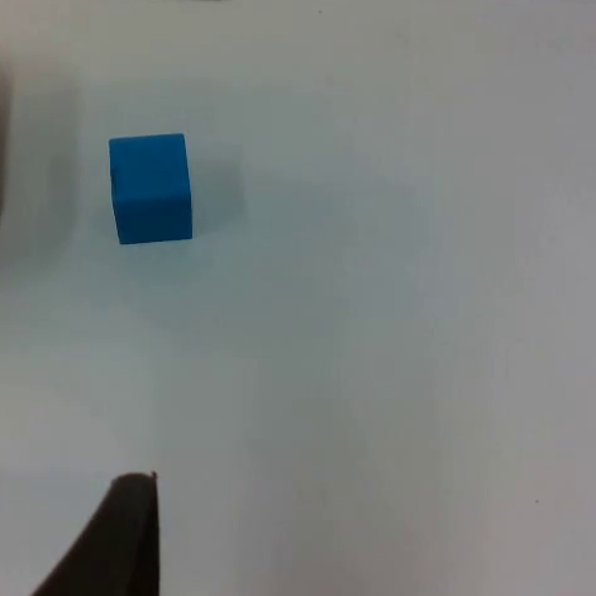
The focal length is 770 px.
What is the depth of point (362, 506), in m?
0.42
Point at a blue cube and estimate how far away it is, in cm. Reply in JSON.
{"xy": [147, 165], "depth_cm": 48.0}
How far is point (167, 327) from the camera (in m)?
0.48
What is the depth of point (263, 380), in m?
0.46
